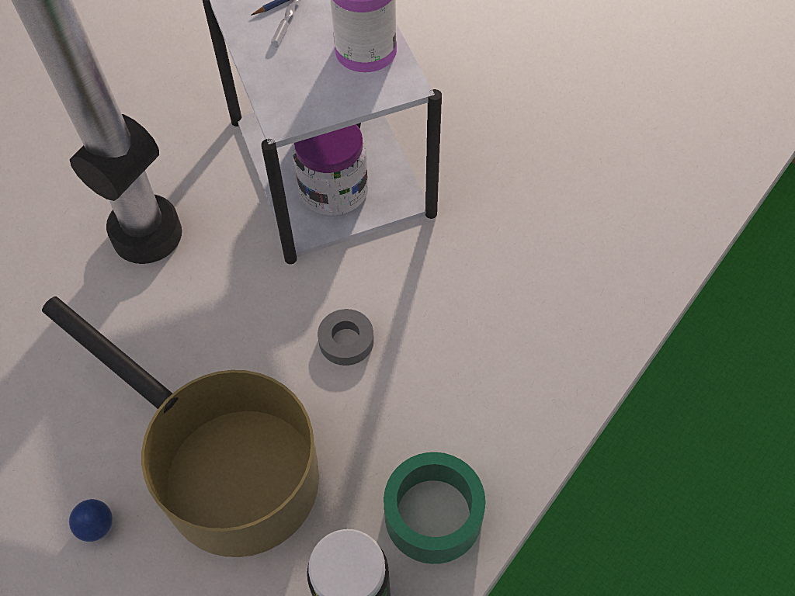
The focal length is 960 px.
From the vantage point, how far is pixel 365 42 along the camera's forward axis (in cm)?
100.5

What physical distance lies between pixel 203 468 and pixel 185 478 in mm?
21

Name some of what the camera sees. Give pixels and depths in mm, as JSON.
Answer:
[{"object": "pot", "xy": [218, 450], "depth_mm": 1047}]

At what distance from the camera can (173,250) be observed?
3.876 ft

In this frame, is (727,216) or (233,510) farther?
(727,216)

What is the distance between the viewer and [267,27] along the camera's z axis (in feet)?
3.542

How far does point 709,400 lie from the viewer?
5.955ft

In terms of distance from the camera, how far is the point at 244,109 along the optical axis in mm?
1303

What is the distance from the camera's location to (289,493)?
1.021m

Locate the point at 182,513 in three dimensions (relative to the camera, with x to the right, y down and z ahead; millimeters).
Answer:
(-225, 226, 1011)

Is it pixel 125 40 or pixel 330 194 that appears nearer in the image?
pixel 330 194

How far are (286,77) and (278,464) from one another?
0.418 m

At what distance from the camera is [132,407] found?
3.539 feet

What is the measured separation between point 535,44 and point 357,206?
1.247 ft

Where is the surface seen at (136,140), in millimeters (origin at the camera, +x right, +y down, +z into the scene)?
(-283, -171, 1047)

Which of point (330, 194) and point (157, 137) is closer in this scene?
point (330, 194)

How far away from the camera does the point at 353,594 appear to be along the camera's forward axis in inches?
32.54

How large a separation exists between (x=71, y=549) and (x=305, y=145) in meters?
0.513
